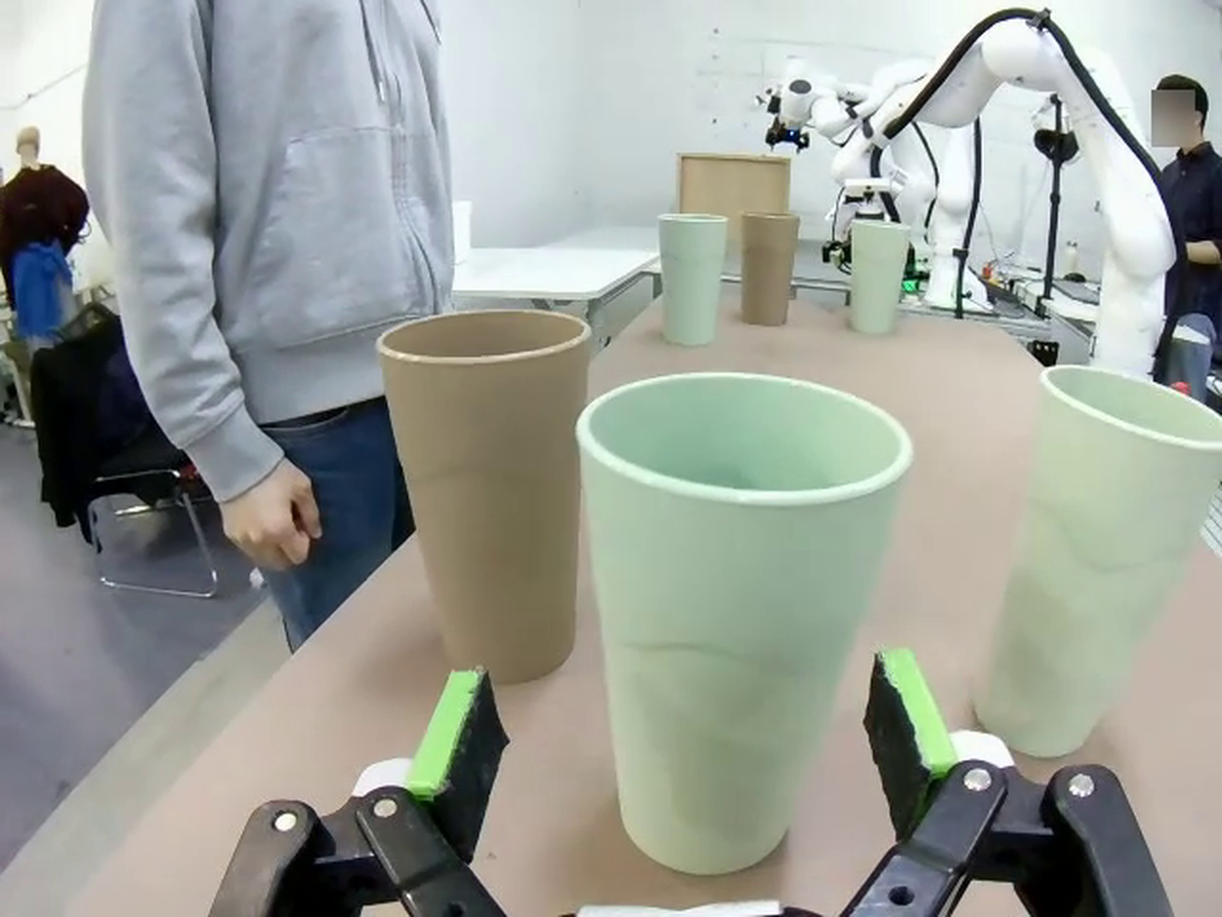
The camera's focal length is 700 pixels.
**Question:** Towing the tan cup located at [485, 386] and the mint cup located at [728, 530] away from the lens together, is the tan cup located at [485, 386] the trailing one?
Options: yes | no
**Answer:** no

**Question:** In a horizontally flipped copy of this photo, which side of the tan cup located at [485, 386] would the mint cup located at [728, 530] be on: right or left?
Options: left | right
**Answer:** left

**Question:** If a second camera were placed far out along the first camera's view direction, facing back at it, which object would it see as more distant, the tan cup located at [485, 386] or the mint cup located at [728, 530]?
Options: the tan cup | the mint cup
**Answer:** the mint cup

**Question:** If the image were rotated 180 degrees, which side of the mint cup located at [728, 530] would the tan cup located at [485, 386] be on, right or left?
Options: right | left
**Answer:** right

